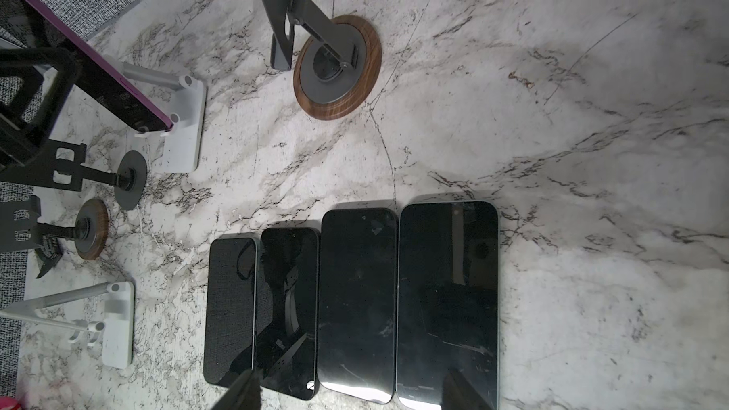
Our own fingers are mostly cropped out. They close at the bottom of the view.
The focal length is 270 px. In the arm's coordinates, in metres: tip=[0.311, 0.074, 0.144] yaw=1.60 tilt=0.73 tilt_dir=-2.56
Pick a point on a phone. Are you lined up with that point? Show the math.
Phone: at (111, 84)
Going straight down, the gripper lands at: (415, 323)
Offset right in the picture ~ -0.267 m
Offset up in the picture ~ 0.209 m
Picture right, in the arm's axes = (cos(yaw), sin(yaw)) = (cos(1.60), sin(1.60)) = (-0.029, 1.000)
Picture up, in the arm's axes = (-sin(yaw), cos(yaw)) = (-1.000, -0.029)
Move = offset right * picture right + offset up * picture up = -0.267 * (-0.029, 1.000) + 0.209 * (-1.000, -0.029) = (-0.201, -0.273) m
Target = tip + move = (0.311, 0.074) + (-0.201, -0.273) = (0.110, -0.199) m
Distance to move = sqrt((-0.201)**2 + (-0.273)**2) = 0.339 m
Lined up (within 0.02 m)? 0.339 >= 0.02, so no
